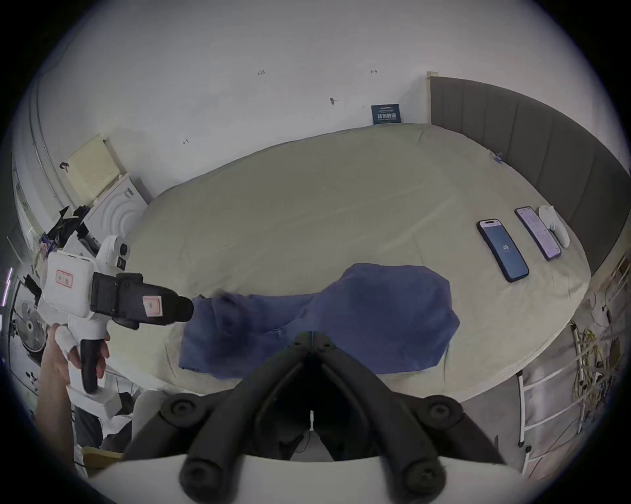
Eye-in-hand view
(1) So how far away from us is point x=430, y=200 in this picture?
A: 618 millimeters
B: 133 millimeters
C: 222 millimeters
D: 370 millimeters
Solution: D
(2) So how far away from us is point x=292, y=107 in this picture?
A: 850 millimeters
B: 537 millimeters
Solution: A
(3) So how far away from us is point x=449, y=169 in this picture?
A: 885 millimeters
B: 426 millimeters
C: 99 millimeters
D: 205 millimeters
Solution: B
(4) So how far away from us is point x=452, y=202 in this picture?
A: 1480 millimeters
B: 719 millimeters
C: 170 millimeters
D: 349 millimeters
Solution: D
